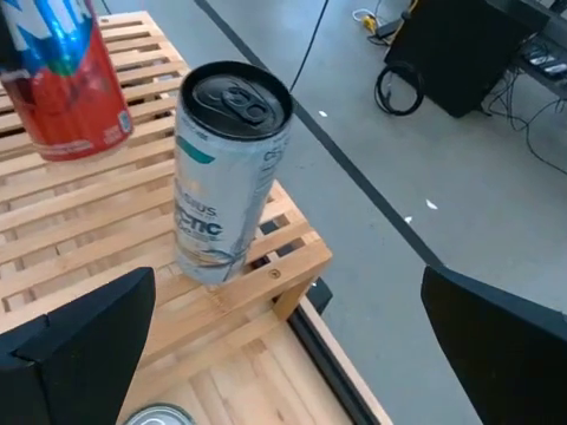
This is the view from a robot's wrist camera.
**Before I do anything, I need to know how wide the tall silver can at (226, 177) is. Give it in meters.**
0.052 m.

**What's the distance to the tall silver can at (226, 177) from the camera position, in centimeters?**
18.6 cm.

